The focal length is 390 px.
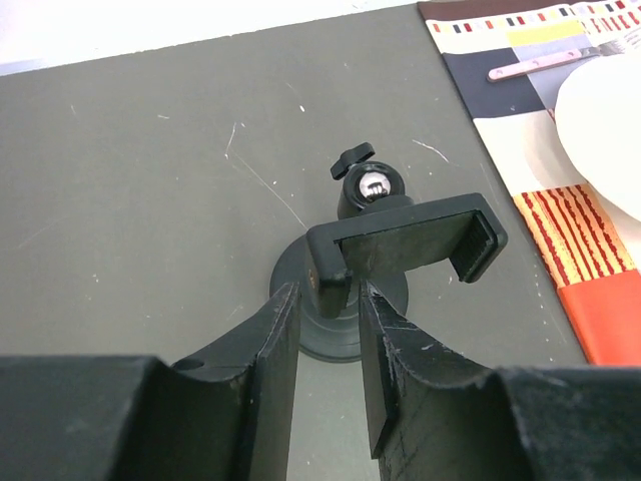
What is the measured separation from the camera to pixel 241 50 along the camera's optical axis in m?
0.421

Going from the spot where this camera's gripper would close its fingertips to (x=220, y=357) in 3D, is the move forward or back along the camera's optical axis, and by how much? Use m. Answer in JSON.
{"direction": "back", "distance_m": 0.070}

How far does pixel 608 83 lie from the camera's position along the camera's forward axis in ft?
1.299

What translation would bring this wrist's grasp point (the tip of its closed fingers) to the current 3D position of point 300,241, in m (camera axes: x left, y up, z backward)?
(0.022, 0.019, -0.180)

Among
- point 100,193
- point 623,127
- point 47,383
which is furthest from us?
point 623,127

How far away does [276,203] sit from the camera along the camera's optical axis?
1.161 feet

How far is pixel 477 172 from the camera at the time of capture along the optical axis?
1.248 feet

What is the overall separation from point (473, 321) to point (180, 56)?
0.392 m

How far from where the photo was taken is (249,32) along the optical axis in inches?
17.02

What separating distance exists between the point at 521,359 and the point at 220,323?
24.4 centimetres

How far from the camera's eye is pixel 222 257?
33.2cm

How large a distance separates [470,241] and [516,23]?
44.2 cm

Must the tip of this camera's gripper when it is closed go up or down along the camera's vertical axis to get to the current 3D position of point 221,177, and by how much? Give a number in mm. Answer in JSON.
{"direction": "up", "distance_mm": 77}

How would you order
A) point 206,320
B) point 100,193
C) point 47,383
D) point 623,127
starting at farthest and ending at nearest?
point 623,127, point 100,193, point 206,320, point 47,383

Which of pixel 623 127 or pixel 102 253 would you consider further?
pixel 623 127

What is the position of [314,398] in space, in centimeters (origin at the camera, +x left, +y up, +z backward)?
(0.8, -11.8, -29.4)

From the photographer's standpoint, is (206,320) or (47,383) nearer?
(47,383)

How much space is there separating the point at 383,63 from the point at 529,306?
289 mm

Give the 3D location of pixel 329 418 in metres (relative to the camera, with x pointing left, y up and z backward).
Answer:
(-0.003, -0.132, -0.290)

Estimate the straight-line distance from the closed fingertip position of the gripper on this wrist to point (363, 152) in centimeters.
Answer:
7.0

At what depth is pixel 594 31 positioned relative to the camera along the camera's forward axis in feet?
1.527

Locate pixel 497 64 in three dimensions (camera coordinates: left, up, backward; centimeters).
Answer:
(-19.3, 19.8, -43.5)

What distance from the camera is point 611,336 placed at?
32.2cm

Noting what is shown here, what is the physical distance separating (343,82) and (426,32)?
12.8 centimetres

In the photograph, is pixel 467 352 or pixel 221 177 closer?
pixel 467 352

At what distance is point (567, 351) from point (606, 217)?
0.139 m

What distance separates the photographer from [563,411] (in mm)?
31
